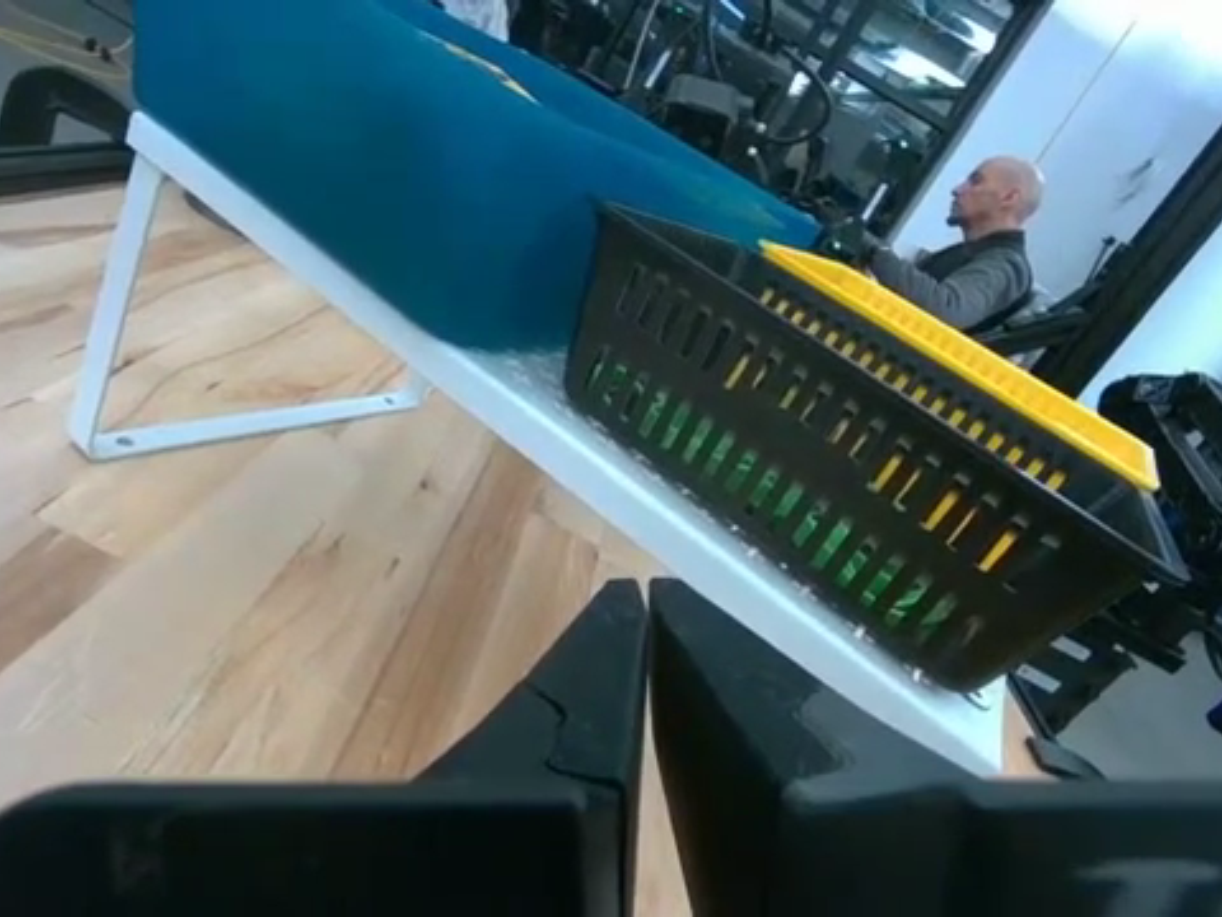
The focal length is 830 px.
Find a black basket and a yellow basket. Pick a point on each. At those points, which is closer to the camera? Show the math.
Black basket: pixel (963, 559), depth ~ 17.8 cm
Yellow basket: pixel (1106, 444), depth ~ 26.8 cm
Compare the depths: 17.8 < 26.8
Closer to the camera: black basket
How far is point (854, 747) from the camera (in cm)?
6.2
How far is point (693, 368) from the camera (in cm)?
20.5
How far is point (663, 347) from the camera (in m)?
0.21
